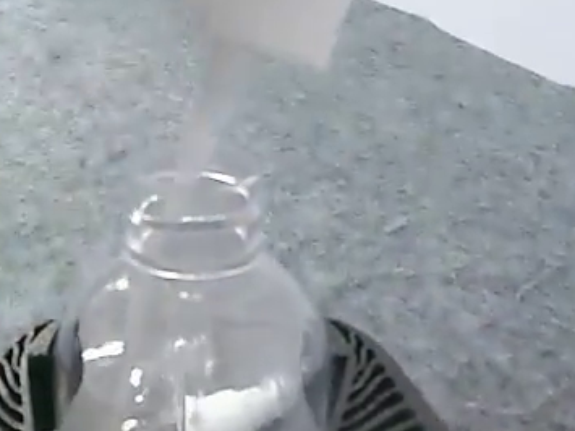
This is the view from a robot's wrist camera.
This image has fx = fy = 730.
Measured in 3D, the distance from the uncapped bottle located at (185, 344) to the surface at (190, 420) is 1.1 centimeters.
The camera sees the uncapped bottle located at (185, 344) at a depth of 11.4 centimeters.
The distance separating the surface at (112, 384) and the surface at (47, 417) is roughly 1.0 centimeters.
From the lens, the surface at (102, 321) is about 11.7 centimeters away.
